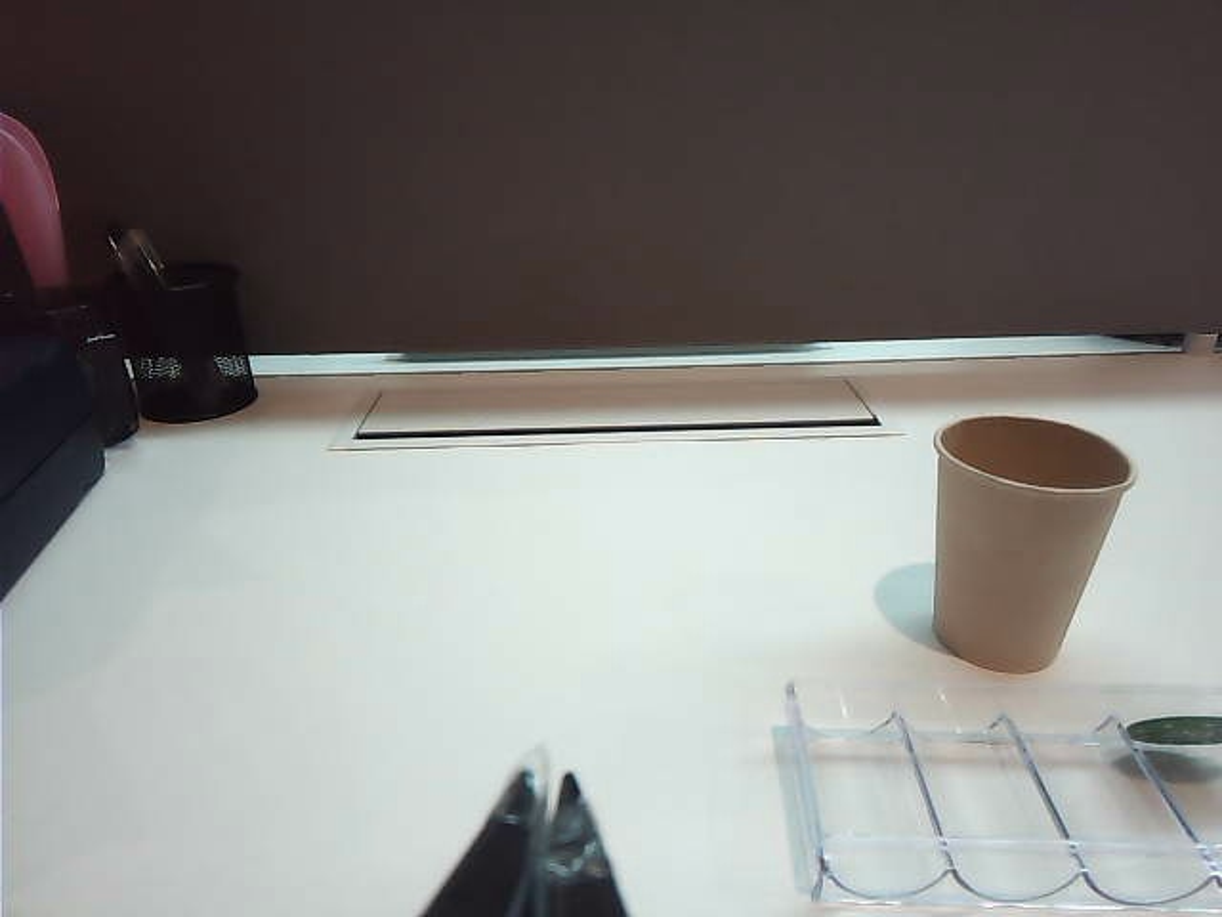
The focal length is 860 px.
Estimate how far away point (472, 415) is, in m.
0.641
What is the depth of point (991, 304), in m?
0.711
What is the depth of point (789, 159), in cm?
65.0
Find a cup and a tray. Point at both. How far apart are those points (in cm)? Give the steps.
Cup: at (1033, 488), depth ≈ 33.1 cm
Tray: at (930, 793), depth ≈ 31.1 cm
Gap across the image ≈ 11.8 cm
Depth gap = 33.1 − 31.1 = 2.0 cm
Straight-line distance = √(gap across the image² + depth gap²) = √(11.8² + 2.0²) = 12.0 cm
